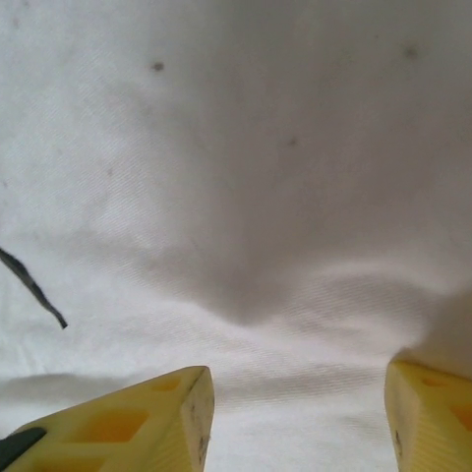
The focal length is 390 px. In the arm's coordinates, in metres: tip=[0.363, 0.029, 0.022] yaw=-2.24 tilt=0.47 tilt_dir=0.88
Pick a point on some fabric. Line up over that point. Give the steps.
Fabric: pixel (284, 196)
Spot straight below the gripper: (317, 354)
Gap right in the image ≈ -0.008 m
Gap up in the image ≈ 0.044 m
Image right, in the arm's axes = (cos(yaw), sin(yaw)) = (cos(-2.24), sin(-2.24)) = (-0.620, -0.784)
Image up, in the arm's axes = (-sin(yaw), cos(yaw)) = (0.784, -0.620)
Move = gap right × image right + gap up × image up = -0.008 × (-0.620, -0.784) + 0.044 × (0.784, -0.620) = (0.039, -0.021) m
New position = tip + move = (0.363, 0.029) + (0.039, -0.021) = (0.402, 0.008) m
Length of the move = √(0.039² + (-0.021)²) = 0.044 m
Lined up before moving (within 0.02 m)? 0.044 ≥ 0.02, so no
